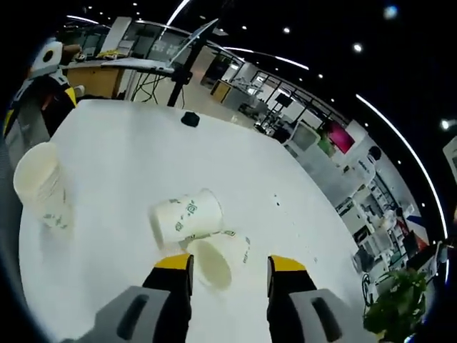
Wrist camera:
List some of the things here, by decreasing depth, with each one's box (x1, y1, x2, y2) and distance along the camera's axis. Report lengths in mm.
- wooden desk: [211, 80, 251, 111]; 4211 mm
- pink monitor screen: [328, 121, 354, 154]; 2083 mm
- small black object: [181, 111, 200, 127]; 472 mm
- white paper cup: [149, 189, 223, 249]; 166 mm
- white paper cup: [187, 231, 251, 290]; 152 mm

